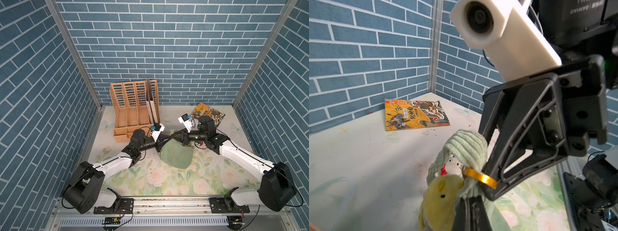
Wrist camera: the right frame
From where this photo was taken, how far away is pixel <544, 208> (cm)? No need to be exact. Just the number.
32
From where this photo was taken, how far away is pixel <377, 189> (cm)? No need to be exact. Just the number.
29
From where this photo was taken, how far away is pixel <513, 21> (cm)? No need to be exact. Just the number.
9
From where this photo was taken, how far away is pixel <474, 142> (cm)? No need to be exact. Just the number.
8
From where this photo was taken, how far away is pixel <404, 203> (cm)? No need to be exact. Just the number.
27
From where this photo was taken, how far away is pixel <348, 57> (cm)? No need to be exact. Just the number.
43
